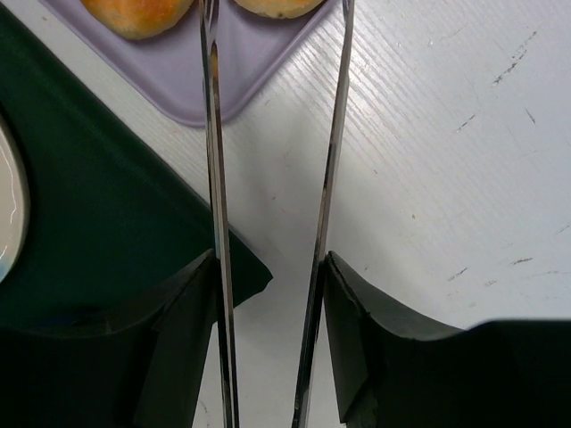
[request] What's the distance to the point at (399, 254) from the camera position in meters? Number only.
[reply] 0.246
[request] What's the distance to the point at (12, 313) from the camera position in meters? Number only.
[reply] 0.260
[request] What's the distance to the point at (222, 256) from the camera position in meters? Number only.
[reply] 0.218
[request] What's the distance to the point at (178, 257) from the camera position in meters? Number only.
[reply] 0.230
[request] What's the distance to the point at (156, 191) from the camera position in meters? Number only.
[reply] 0.218
